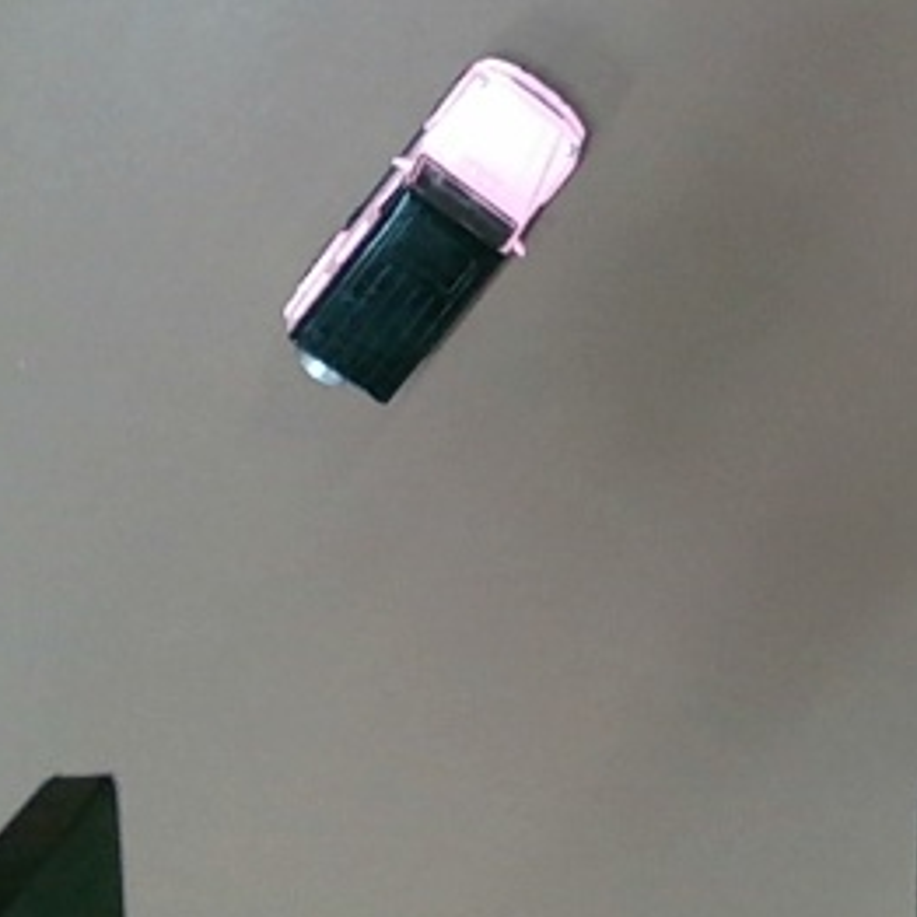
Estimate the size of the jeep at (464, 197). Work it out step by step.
Actual span ≈ 13.2 cm
Endpoints: (322, 379), (551, 87)
Apparent span = √((551 - 322)² + (379 - 87)²) = 371 px
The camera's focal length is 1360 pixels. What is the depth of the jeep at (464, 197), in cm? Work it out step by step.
Depth = focal length × actual span / apparent span = 1360 × 13.2 / 371 = 48.4 cm
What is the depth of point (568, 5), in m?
0.491
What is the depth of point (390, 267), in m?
0.470
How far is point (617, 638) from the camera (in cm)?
56.9
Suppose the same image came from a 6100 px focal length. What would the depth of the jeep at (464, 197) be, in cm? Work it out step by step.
Depth = focal length × actual span / apparent span = 6100 × 13.2 / 371 = 217.0 cm
